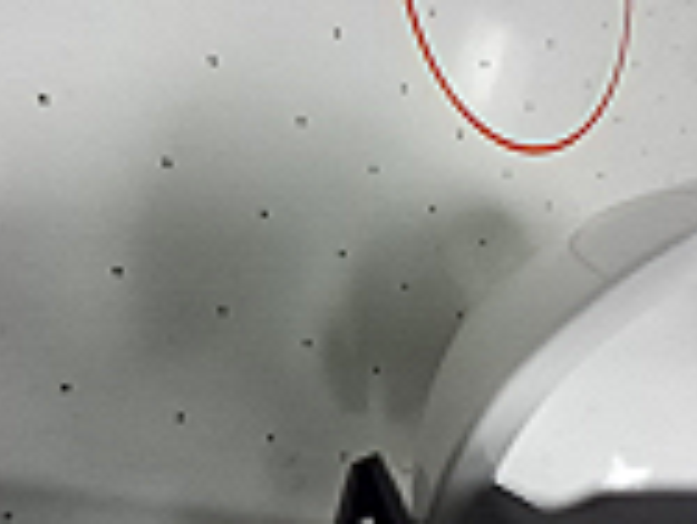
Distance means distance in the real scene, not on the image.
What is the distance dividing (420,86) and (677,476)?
0.147 m

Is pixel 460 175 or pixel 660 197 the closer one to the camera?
pixel 660 197

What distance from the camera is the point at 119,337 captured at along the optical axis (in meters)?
0.111

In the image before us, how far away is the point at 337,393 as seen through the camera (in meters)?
0.145

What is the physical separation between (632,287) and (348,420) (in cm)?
8.8

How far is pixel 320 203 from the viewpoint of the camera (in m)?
0.137

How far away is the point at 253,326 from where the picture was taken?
0.129 metres

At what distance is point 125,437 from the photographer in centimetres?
11.3

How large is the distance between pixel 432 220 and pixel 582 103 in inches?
3.66

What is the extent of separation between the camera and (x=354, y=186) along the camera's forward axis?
5.62 inches

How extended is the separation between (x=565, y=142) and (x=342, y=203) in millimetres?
106

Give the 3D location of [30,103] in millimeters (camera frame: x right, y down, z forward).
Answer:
(-63, -32, 98)

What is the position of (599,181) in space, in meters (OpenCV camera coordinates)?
(0.103, -0.033, 0.214)

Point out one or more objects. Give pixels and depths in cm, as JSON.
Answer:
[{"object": "white table", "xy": [276, 170], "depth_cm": 12.9}]

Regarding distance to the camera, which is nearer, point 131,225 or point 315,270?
point 131,225

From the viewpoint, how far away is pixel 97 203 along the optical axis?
10.6 centimetres

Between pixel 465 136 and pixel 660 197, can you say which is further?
pixel 465 136

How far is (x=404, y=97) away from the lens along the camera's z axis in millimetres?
150
